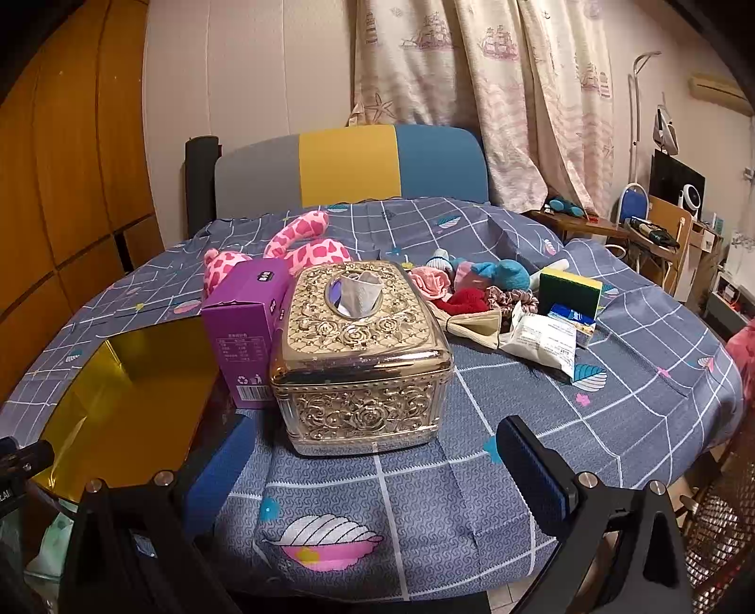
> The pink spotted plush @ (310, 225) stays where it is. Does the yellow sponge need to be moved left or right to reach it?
left
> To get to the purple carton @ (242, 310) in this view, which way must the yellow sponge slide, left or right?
left
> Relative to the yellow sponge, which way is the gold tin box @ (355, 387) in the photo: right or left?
left
